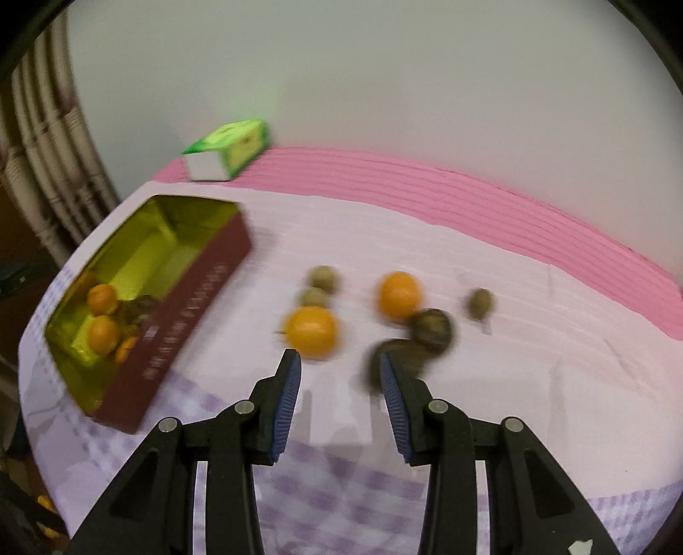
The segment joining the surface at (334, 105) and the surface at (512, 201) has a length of 303 millimeters.
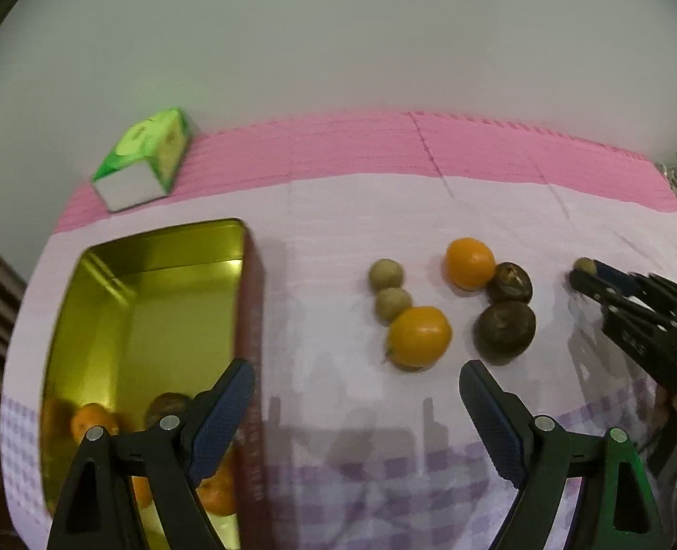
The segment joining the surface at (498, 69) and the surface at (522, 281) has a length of 321 millimeters.
